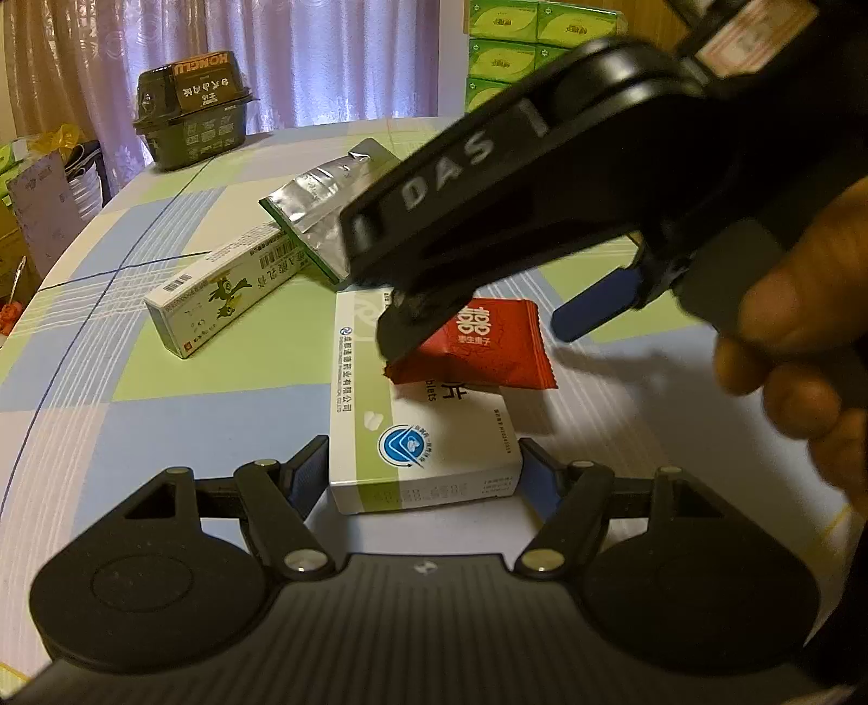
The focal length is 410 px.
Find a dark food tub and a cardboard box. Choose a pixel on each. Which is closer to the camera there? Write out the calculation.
Dark food tub: pixel (188, 123), depth ~ 45.7 cm
Cardboard box: pixel (423, 444), depth ~ 14.4 cm
Comparison: 14.4 < 45.7
Closer: cardboard box
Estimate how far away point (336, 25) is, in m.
1.097
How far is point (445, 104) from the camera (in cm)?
131.6
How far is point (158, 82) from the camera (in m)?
0.392
